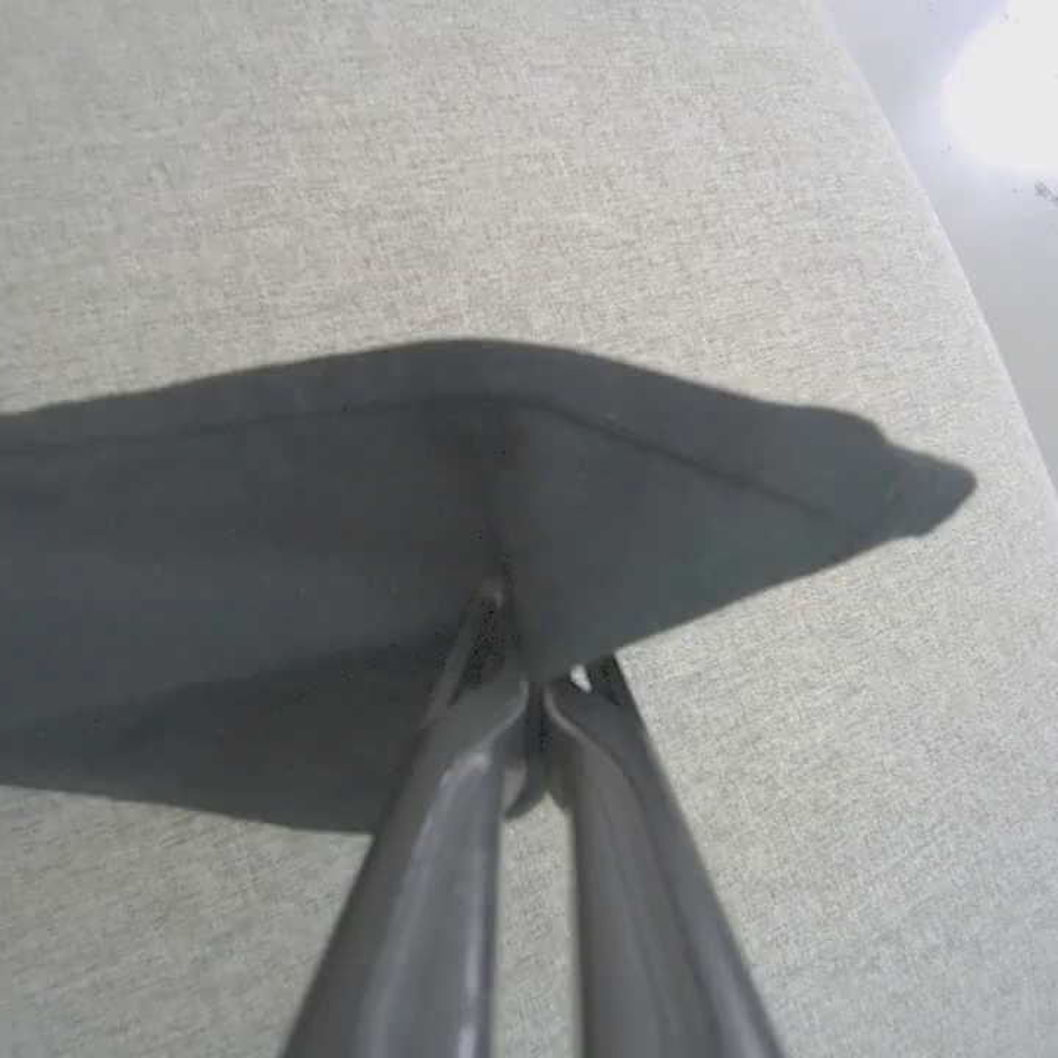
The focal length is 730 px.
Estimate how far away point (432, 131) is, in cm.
20.4
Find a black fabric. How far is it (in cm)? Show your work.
Position in the image: (31, 597)
Opposite edges: (242, 372), (284, 820)
Apparent size = sqrt((284 - 242)^2 + (820 - 372)^2) = 450 px
Real size: about 9.8 cm
Depth = focal length * real size / apparent size = 730 * 9.8 / 450 = 15.9 cm
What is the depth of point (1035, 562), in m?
0.219
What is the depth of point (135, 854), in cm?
14.5
